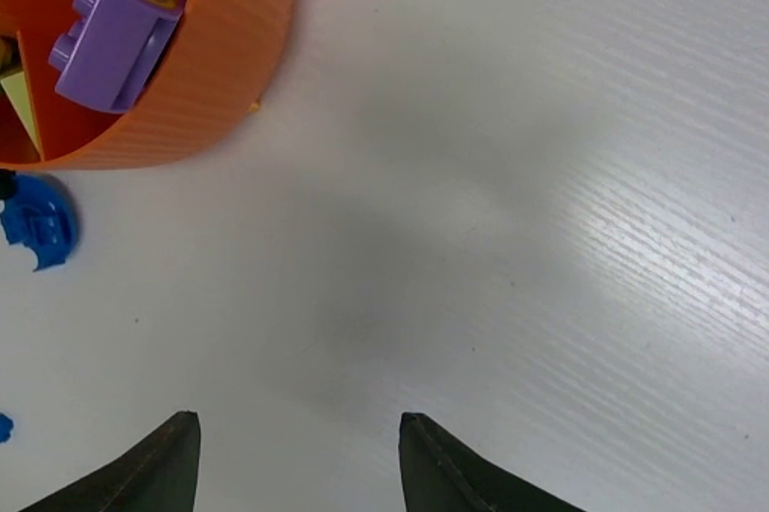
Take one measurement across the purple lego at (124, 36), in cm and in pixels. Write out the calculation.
Physical size ≈ 2.2 cm
Opposite edges: (81, 17), (161, 53)
Size in the image = √((161 − 81)² + (53 − 17)²) = 88 px
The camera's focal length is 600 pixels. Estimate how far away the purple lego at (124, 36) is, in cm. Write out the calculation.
Depth = focal length × physical size ÷ size in the image = 600 × 2.2 ÷ 88 = 15.0 cm
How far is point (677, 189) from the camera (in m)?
0.221
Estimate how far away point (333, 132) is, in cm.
25.9
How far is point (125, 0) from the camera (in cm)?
14.8
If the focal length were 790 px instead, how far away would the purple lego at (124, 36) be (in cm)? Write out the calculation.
Depth = focal length × physical size ÷ size in the image = 790 × 2.2 ÷ 88 = 19.8 cm
